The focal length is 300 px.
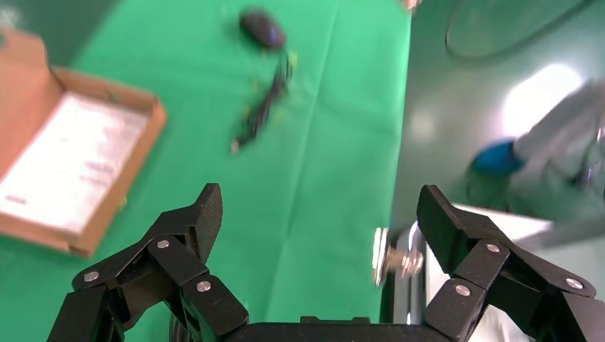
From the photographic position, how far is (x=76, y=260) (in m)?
0.408

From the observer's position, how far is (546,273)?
9.6 centimetres

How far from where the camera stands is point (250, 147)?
1.598 ft

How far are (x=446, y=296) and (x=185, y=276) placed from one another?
73 millimetres

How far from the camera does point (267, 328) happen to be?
0.072m

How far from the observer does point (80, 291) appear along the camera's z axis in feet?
0.284

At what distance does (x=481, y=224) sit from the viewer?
121 millimetres

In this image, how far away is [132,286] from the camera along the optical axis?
96 mm

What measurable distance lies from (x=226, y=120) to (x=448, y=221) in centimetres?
43.4

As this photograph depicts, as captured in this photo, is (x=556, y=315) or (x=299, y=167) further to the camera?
(x=299, y=167)

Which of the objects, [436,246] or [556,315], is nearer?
[556,315]

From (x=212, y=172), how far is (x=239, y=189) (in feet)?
0.163

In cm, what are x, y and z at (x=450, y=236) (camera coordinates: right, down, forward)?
(6.2, 2.7, 12.5)

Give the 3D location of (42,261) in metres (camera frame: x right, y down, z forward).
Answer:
(-0.332, 0.118, 0.407)

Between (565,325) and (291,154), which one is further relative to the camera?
(291,154)

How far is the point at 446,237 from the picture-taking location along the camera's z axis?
0.422 ft

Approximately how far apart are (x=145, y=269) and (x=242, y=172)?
0.373m
